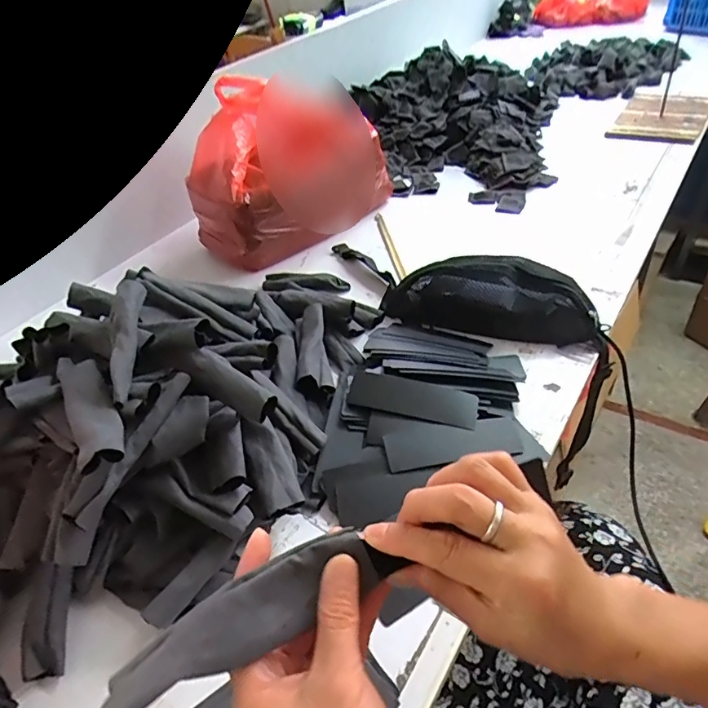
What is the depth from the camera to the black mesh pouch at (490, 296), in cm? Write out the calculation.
Edge pixels: (383, 296), (600, 324)
True span across the view ≈ 30.6 cm
Apparent span = √((600 − 383)² + (324 − 296)²) = 219 px
Focal length ≈ 500 px
Depth = focal length × true span ÷ apparent span = 500 × 30.6 ÷ 219 = 69.9 cm
